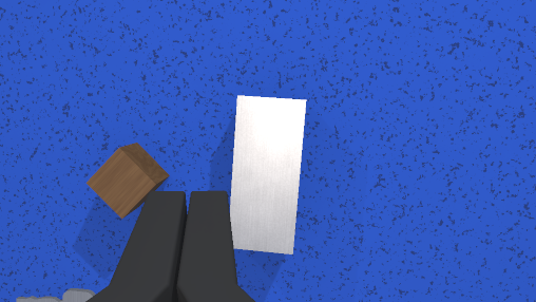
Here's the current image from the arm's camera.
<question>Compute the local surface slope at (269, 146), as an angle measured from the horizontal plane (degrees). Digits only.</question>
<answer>0</answer>
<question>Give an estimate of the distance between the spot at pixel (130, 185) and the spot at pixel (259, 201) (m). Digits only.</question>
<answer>0.068</answer>
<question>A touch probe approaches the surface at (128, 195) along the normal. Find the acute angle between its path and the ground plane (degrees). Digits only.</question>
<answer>90</answer>
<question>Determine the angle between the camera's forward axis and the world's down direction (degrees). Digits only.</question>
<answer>7</answer>
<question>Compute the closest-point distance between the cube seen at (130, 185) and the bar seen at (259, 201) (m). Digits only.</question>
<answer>0.039</answer>
